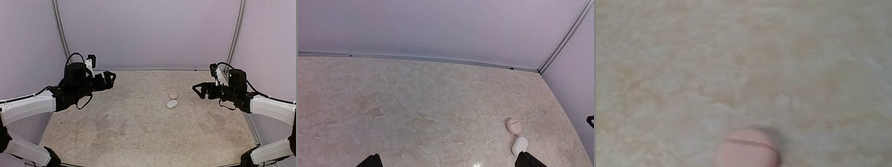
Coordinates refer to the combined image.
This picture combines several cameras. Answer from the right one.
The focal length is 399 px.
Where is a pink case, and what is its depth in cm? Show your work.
Location: (748, 157)
Opposite edges: (716, 164), (779, 151)
Size in the image = sqrt((779 - 716)^2 + (164 - 151)^2) = 64 px
Actual size: about 5.1 cm
Distance from the camera = focal length * actual size / size in the image = 399 * 5.1 / 64 = 31.8 cm
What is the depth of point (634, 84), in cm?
43.8
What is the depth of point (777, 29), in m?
0.409
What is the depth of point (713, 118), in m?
0.367
